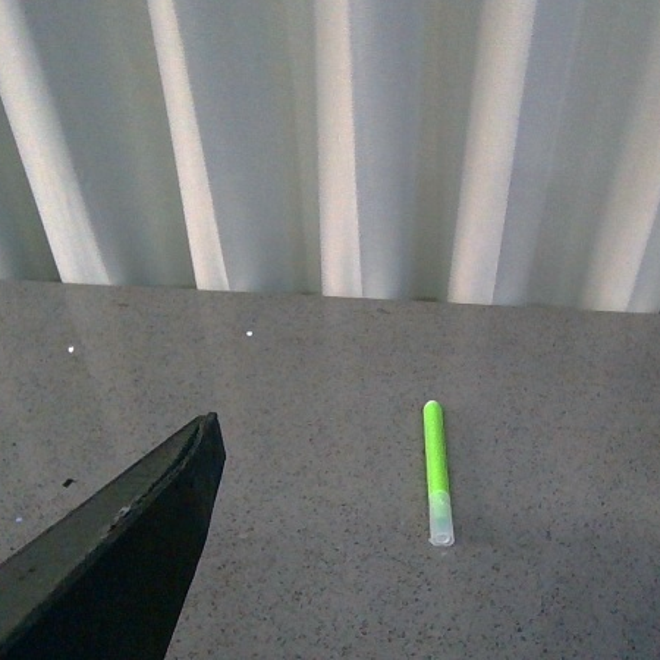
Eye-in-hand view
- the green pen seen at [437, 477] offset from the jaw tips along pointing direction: 23.5 cm.
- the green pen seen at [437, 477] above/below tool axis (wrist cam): 24.7 cm down.
